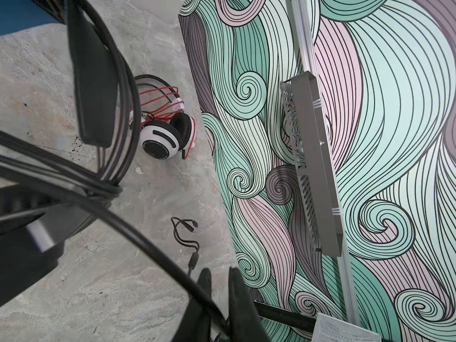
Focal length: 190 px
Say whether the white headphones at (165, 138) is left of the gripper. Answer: Yes
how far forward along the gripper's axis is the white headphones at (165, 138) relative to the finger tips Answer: About 0.379 meters
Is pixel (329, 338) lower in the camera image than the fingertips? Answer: Yes
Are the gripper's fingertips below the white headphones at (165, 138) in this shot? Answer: Yes
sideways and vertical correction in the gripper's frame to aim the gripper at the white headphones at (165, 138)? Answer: Left: 0.124 meters, then down: 0.060 meters
